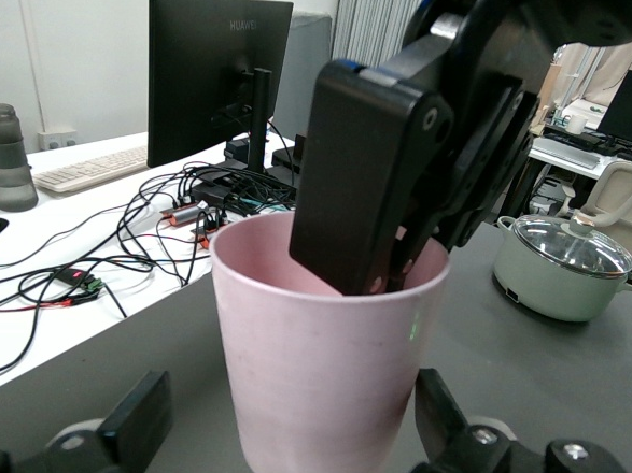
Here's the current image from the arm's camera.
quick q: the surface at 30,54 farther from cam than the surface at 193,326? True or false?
true
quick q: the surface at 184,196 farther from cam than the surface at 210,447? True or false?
true
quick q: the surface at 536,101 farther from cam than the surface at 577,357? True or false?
false
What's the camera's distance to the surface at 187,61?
approx. 31.7 in
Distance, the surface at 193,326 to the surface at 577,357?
approx. 28.2 in
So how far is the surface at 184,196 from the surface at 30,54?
approx. 60.5 in
